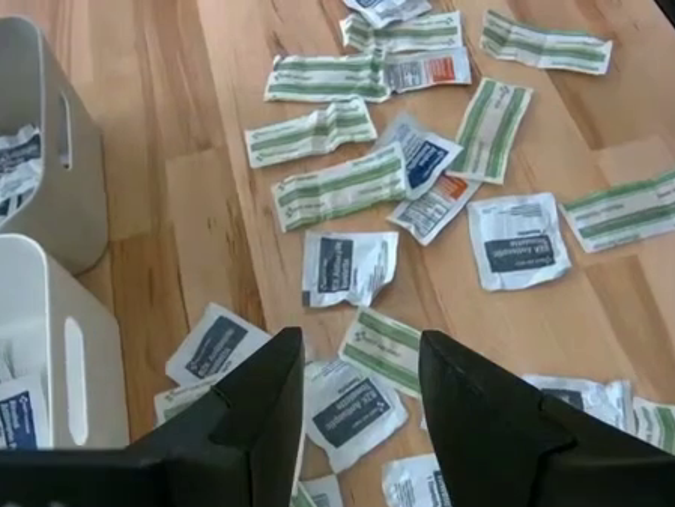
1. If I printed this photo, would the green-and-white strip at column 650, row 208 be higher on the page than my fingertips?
yes
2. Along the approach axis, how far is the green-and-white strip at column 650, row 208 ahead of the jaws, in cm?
18.2
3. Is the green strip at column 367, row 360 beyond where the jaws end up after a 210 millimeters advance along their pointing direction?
no
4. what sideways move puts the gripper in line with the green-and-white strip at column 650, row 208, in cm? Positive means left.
-17.9
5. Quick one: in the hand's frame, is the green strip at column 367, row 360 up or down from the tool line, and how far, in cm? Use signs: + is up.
-7.6
